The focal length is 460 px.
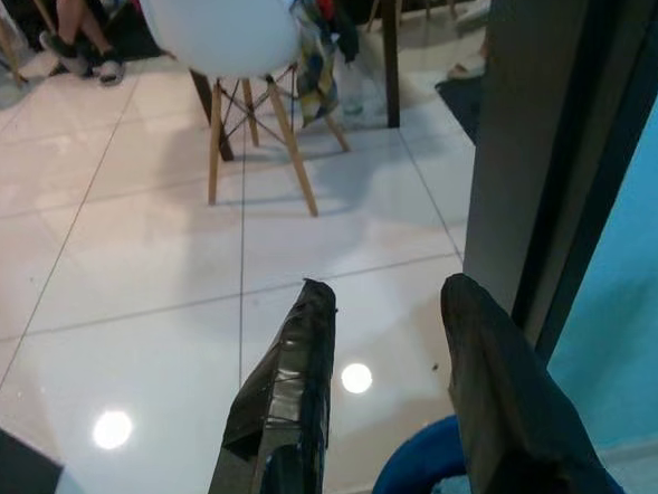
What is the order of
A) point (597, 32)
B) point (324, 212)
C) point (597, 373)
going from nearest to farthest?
point (597, 32) < point (597, 373) < point (324, 212)

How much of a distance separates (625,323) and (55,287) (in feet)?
4.09

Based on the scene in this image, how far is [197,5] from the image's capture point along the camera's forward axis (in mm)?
928

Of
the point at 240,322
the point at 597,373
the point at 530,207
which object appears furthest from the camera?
the point at 240,322

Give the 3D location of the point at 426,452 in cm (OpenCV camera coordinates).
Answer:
(11.8, 24.9, 54.7)

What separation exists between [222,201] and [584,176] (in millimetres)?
1165

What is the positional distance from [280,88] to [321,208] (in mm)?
336

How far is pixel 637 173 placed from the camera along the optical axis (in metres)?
0.30

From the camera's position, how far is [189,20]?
3.139 feet

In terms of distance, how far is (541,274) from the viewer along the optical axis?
1.371 ft

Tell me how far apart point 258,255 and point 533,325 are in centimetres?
83.2

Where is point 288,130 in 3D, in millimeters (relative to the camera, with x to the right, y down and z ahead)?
(-100, -295, 1166)

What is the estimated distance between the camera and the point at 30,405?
0.96 meters

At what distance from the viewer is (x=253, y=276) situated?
1138 millimetres

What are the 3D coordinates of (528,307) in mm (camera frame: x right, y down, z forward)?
(203, 62, 456)

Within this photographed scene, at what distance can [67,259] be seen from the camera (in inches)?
49.86

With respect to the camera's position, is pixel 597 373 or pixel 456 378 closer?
pixel 456 378

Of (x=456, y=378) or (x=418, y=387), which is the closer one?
(x=456, y=378)

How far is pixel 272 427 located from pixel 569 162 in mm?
338

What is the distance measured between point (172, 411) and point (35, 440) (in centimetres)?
26.7

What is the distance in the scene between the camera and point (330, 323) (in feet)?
0.30

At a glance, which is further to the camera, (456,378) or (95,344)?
(95,344)

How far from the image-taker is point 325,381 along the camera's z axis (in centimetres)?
7.7
